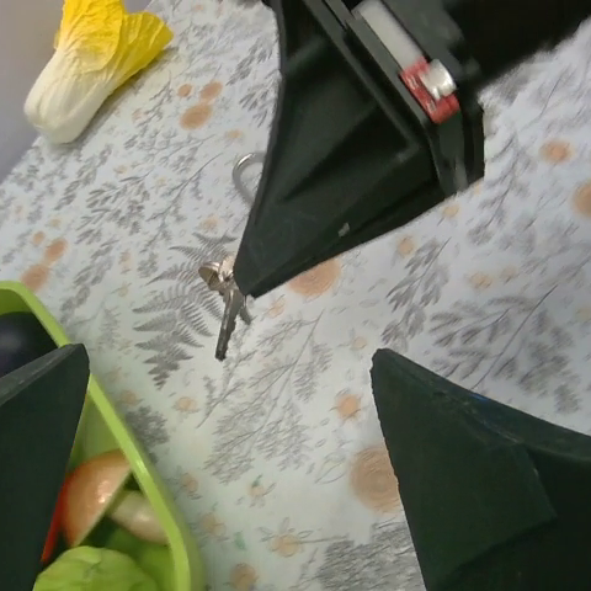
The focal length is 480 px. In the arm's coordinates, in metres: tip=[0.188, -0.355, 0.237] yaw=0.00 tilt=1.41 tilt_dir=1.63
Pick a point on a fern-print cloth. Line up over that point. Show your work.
Fern-print cloth: at (506, 289)
Going straight down, the gripper lands at: (348, 478)
Offset right in the picture ≈ 0.128 m
Offset up in the picture ≈ 0.121 m
Picture right, in the arm's axes = (cos(yaw), sin(yaw)) = (cos(0.00), sin(0.00)) = (1.000, 0.000)
Picture up, in the arm's axes = (-sin(yaw), cos(yaw)) = (0.000, 1.000)
Move = offset right · picture right + offset up · picture up = 0.128 · (1.000, 0.000) + 0.121 · (0.000, 1.000) = (0.128, 0.121) m
New position = tip + move = (0.188, -0.355) + (0.128, 0.121) = (0.316, -0.234) m
Length of the move = √(0.128² + 0.121²) = 0.176 m
Lined up before moving (within 0.02 m)? 0.176 ≥ 0.02, so no
